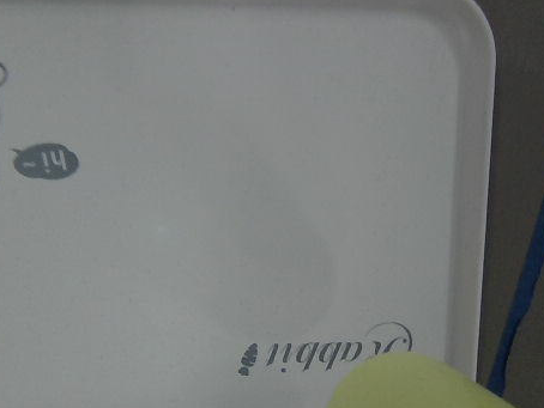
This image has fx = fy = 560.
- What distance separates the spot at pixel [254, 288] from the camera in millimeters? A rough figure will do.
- around 269 millimetres
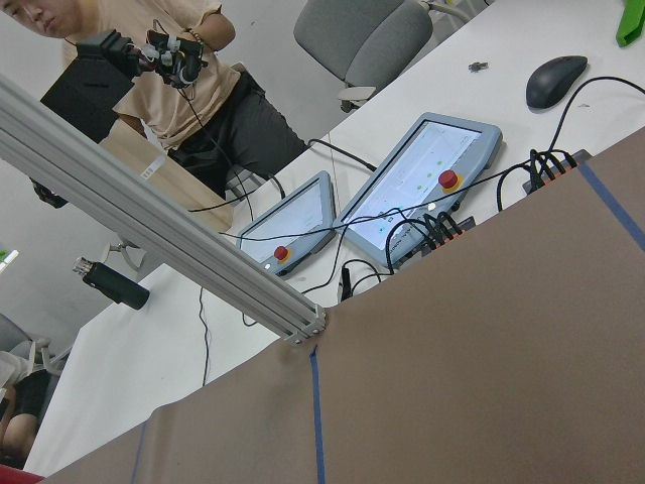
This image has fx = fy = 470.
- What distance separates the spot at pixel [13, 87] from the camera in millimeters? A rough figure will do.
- around 421 millimetres
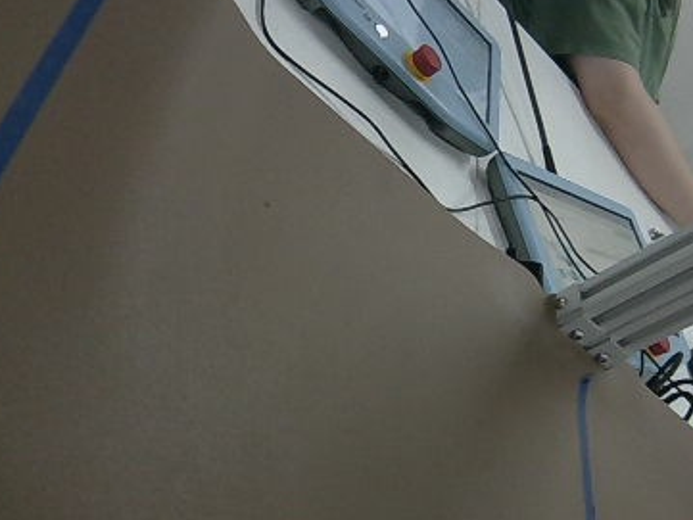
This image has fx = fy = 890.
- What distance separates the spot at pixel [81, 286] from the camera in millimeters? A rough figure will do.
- around 354 millimetres
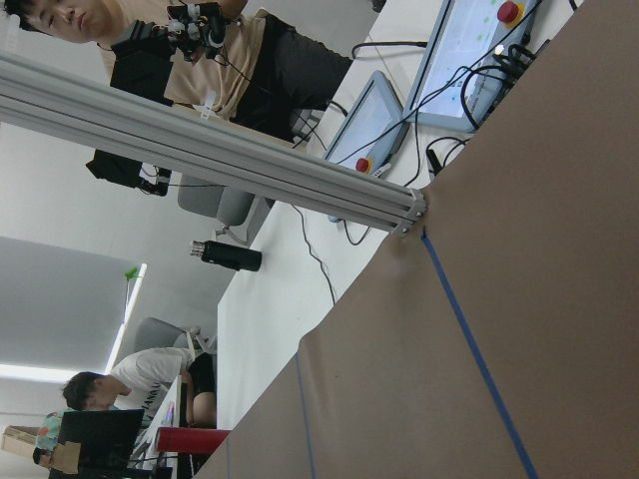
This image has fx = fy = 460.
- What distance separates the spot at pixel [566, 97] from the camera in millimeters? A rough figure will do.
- around 470 millimetres
